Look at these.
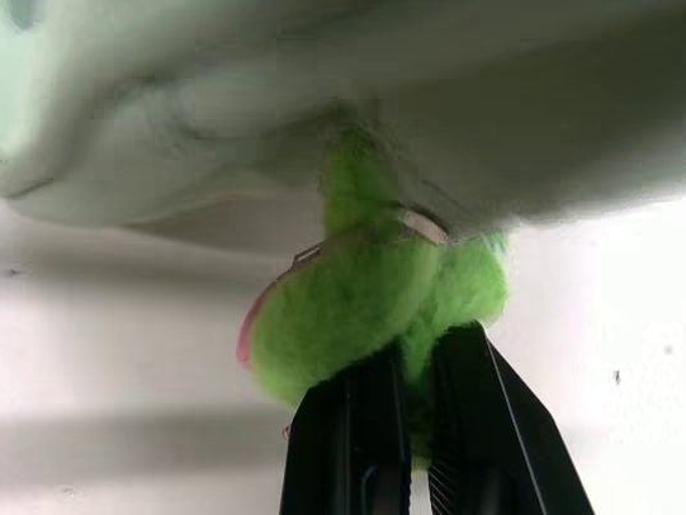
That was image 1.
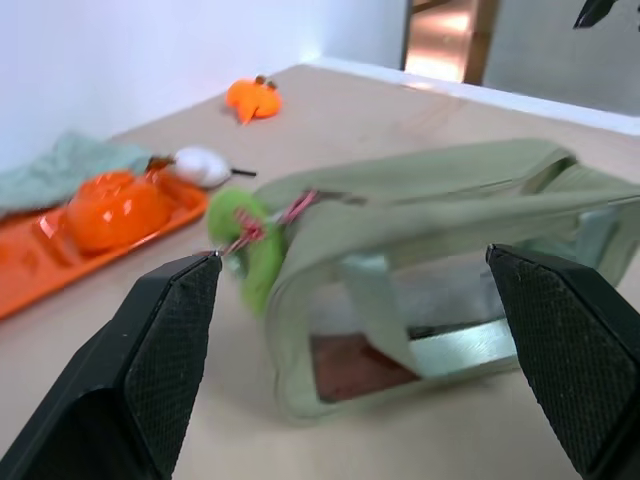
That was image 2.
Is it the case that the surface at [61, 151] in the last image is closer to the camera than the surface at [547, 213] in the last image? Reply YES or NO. NO
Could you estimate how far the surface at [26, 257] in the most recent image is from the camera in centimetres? 38.7
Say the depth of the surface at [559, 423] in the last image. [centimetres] 7.3
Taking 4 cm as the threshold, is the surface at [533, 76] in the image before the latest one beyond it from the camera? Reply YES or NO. YES
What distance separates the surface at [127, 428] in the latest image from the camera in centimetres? 5.9
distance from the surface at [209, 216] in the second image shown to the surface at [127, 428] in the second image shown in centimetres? 18.1
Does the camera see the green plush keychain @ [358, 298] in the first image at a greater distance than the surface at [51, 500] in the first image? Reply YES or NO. NO
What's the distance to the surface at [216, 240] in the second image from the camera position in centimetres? 23.1
